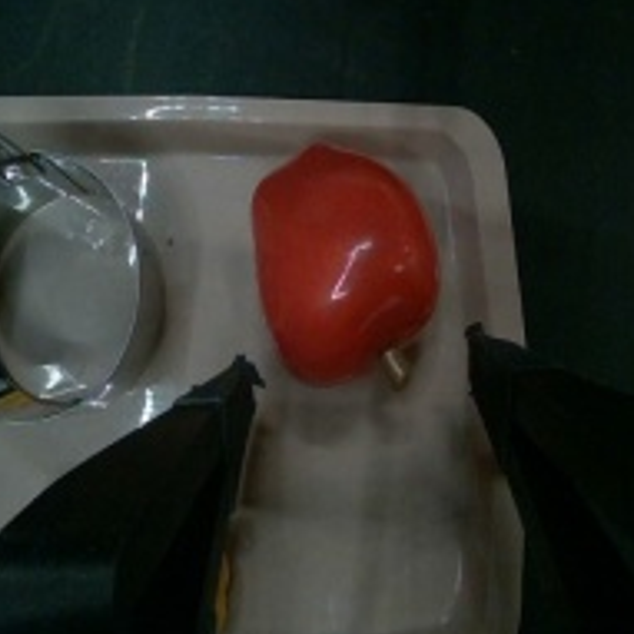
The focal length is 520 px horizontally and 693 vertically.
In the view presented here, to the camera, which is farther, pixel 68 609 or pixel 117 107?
pixel 117 107

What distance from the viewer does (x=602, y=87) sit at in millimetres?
198

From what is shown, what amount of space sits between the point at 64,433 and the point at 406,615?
0.415 ft

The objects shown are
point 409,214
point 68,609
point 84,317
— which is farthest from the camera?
point 84,317

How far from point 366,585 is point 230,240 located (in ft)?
0.338

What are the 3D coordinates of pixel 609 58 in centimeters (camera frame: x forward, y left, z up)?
(19.9, -11.8, 7.9)

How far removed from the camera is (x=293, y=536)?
0.608ft

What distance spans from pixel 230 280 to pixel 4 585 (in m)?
0.118

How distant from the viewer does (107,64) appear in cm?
18.7

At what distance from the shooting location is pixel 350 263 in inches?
5.30

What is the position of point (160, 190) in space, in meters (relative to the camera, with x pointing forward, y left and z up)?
(0.184, 0.054, 0.033)

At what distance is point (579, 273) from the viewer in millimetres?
197

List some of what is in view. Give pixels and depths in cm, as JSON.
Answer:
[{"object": "pale pink rectangular tray", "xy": [476, 575], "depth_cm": 18.0}, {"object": "glossy red apple", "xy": [346, 263], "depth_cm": 13.5}]

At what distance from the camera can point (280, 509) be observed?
0.185m

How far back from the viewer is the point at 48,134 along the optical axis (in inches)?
7.00

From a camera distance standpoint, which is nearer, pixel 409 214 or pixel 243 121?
pixel 409 214

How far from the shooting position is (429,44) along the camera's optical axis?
194 mm

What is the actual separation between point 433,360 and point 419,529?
46mm
